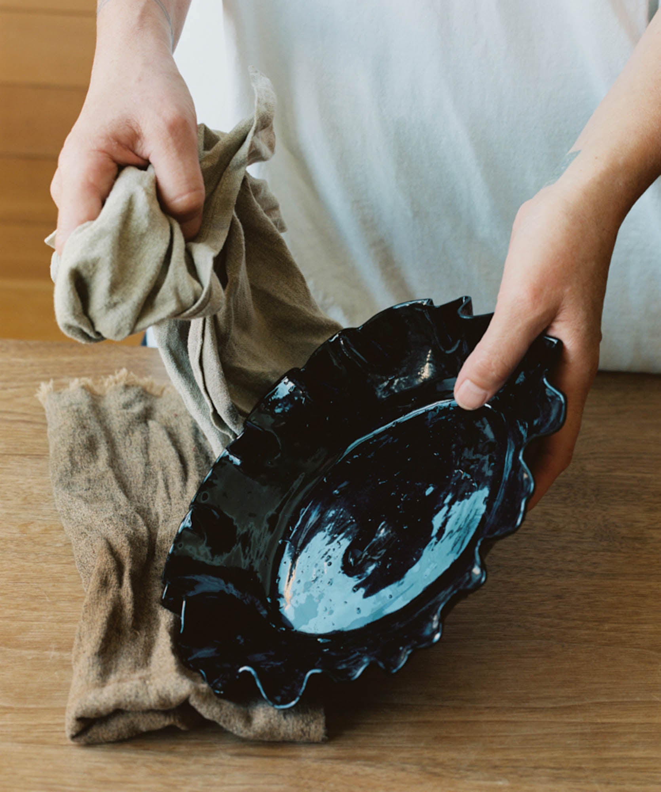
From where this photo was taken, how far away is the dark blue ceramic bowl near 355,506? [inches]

24.8 inches

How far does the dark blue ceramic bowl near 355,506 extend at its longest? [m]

0.260 metres

